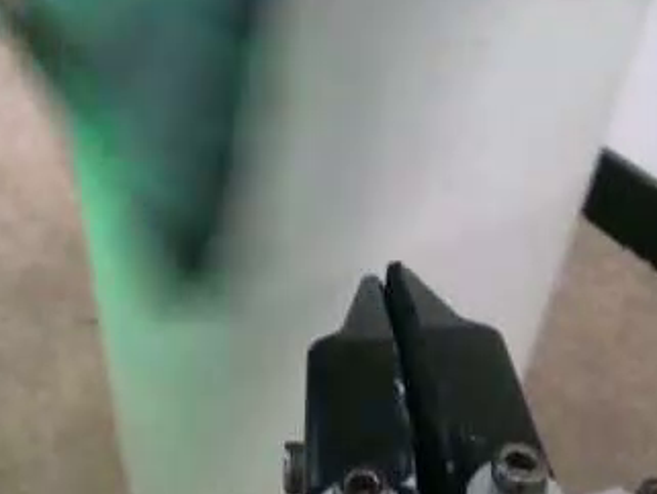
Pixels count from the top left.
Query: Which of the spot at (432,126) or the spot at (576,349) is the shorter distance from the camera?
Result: The spot at (432,126)
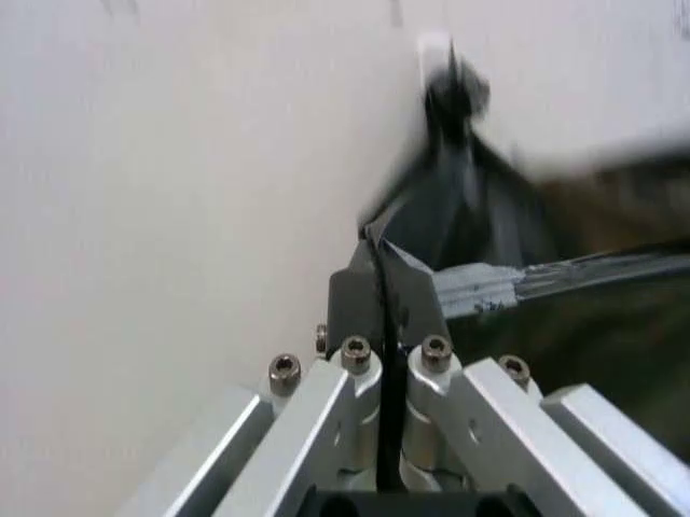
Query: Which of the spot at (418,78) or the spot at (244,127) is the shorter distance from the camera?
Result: The spot at (244,127)
